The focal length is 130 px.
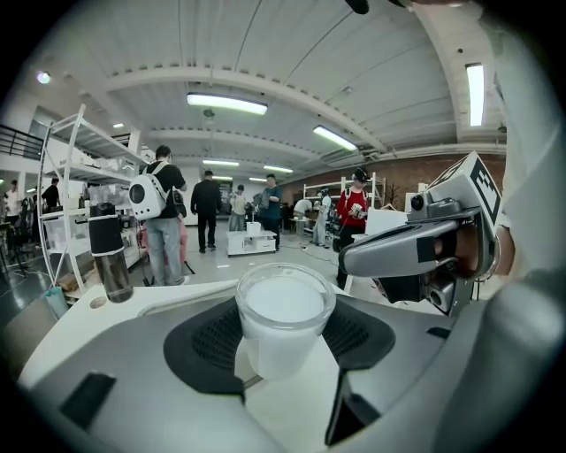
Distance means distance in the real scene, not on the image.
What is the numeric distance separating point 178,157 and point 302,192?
532.2 cm

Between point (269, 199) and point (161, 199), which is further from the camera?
point (269, 199)

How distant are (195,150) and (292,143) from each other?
334.6 cm

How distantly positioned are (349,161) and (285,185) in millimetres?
3256

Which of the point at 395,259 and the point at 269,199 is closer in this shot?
the point at 395,259

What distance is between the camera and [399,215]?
907 mm

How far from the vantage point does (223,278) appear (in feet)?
5.830

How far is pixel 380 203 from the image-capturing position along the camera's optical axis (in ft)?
10.249

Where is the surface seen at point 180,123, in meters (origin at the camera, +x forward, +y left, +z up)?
(2.211, 2.368, 2.462)

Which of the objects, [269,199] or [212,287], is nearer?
[212,287]

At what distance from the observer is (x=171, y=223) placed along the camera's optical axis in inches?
49.54

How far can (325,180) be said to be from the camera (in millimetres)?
5249

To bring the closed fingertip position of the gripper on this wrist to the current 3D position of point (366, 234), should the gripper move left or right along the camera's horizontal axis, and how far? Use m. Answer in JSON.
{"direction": "right", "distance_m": 0.840}

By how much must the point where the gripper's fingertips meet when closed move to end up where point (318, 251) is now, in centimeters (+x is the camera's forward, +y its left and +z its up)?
(307.2, -89.4, -52.5)

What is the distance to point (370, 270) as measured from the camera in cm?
9.2

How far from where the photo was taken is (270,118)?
244.1 centimetres

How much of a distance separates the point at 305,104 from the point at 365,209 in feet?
6.223

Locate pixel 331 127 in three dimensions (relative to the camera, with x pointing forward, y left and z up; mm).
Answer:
(2554, -1131, 2305)

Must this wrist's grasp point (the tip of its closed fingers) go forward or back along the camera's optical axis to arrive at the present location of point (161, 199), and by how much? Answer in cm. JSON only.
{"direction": "forward", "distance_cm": 94.5}

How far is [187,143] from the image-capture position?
325.3 centimetres

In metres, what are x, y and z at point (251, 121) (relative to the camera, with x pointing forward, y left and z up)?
(2.556, 0.692, 2.440)

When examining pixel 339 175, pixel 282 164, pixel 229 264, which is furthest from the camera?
pixel 282 164

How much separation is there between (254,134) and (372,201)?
3544mm

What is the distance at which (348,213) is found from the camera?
162.9cm

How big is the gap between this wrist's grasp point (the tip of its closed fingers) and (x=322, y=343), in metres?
0.202

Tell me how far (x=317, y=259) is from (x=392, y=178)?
2999 mm

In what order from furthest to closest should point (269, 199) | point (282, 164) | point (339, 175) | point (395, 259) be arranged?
point (282, 164) > point (339, 175) > point (269, 199) > point (395, 259)
